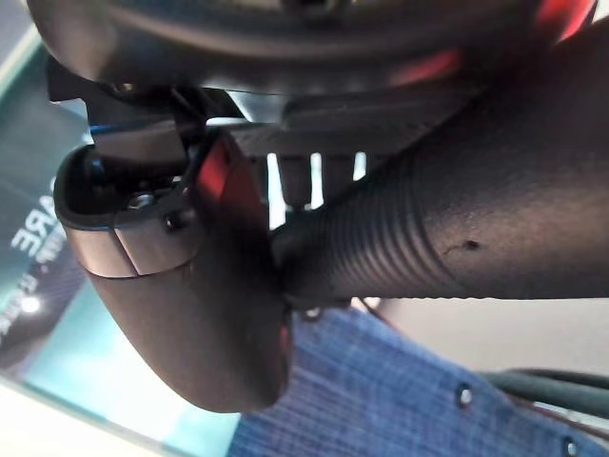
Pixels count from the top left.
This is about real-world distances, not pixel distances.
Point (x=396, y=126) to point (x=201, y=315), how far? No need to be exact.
6 centimetres
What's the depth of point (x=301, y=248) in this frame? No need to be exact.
8 centimetres
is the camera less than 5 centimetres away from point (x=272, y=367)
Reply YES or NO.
NO
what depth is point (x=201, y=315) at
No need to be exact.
6 centimetres
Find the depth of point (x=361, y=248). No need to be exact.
6 centimetres
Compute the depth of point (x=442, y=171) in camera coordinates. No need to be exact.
5 centimetres
